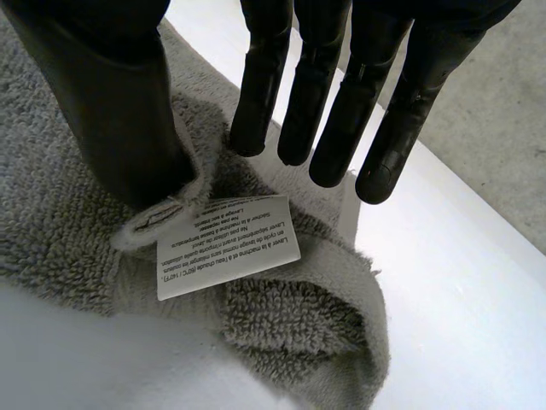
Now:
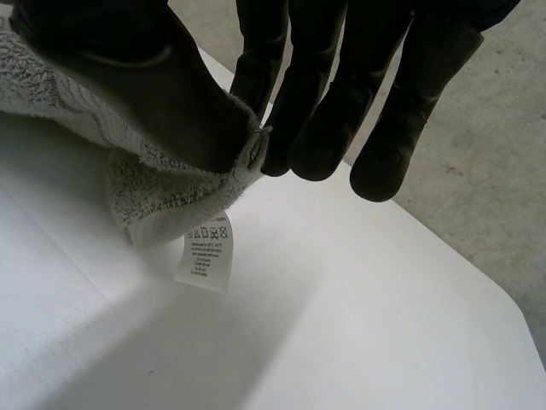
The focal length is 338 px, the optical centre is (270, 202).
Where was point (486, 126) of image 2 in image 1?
out of view
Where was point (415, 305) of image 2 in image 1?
[517, 306]
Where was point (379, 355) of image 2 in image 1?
[503, 368]
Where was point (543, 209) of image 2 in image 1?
out of view
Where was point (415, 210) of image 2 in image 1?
[489, 195]
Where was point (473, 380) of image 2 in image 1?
out of view
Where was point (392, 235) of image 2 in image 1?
[476, 222]
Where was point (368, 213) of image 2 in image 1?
[450, 196]
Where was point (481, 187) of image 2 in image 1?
out of view
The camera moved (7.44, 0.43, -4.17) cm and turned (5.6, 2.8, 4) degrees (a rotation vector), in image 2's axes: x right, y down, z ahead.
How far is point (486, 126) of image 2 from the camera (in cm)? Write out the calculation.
Match in image 1: out of view, so can't triangulate
Depth by eye ≈ 54.5 cm
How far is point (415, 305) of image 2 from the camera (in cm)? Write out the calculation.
Match in image 1: (517, 306)
Lens distortion: small
Without the rotation = (517, 306) rotated by (-5.6, -2.8, -4) degrees = (508, 322)
Shift in x = 508 - 415 = 93 px
Pixels from centre = 508 - 270 = 238 px
Depth = (focal length · move right - pixels from centre · move ahead) / shift = (338 · 7.44 - 238 · (-4.17)) / 93 = (2514.72 - (-992.46)) / 93 = 3507.18 / 93 = 37.7 cm
